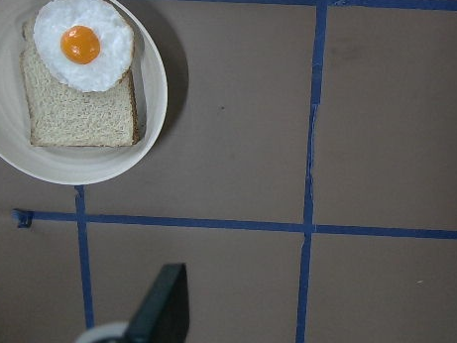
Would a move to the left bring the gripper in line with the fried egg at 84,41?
yes
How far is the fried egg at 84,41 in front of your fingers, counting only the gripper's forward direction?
The fried egg at 84,41: 268 mm.
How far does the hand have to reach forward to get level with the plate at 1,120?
299 mm forward.
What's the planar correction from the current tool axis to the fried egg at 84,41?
Move the gripper 199 mm to the left and 87 mm up.
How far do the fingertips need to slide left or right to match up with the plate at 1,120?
My estimate is 300 mm to the left.
